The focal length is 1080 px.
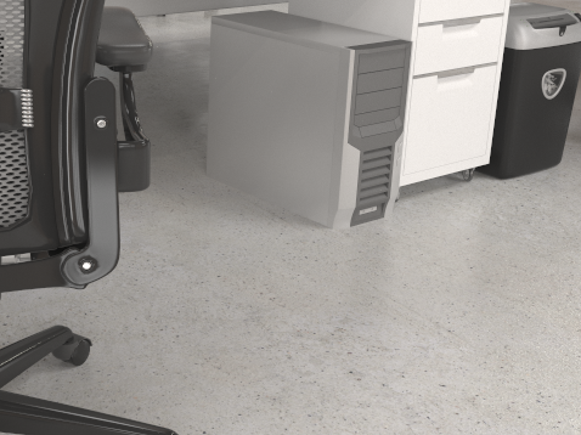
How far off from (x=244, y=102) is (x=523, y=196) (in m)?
0.82

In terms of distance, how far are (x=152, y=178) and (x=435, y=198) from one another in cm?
79

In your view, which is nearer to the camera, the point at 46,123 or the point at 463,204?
the point at 46,123

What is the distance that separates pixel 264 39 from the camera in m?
2.77

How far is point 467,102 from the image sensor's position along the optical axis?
2.96 m

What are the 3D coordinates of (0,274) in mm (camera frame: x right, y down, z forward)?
(-340, 66, 1244)

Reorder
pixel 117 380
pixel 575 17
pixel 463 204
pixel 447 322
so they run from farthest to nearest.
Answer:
pixel 575 17
pixel 463 204
pixel 447 322
pixel 117 380

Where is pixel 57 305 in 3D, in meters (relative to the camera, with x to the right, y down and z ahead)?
(-0.48, 0.18, 2.19)

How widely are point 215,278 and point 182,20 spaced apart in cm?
331

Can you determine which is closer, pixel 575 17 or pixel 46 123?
pixel 46 123

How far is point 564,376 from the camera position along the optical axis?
2042 millimetres

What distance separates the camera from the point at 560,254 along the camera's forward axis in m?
2.64

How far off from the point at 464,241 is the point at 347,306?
530 mm

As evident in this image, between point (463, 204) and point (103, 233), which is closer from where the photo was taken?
point (103, 233)

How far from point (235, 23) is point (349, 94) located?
44cm

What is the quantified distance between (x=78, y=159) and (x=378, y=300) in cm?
115

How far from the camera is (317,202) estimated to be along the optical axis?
2737mm

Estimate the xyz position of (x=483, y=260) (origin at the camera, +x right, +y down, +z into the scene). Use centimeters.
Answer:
(45, 10, 257)

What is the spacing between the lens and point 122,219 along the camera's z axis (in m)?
2.69

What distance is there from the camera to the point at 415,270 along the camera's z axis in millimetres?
2487

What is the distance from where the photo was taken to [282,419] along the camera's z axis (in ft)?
5.98

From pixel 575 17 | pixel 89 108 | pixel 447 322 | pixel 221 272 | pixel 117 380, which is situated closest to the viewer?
pixel 89 108

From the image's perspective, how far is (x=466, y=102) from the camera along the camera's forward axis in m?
2.96
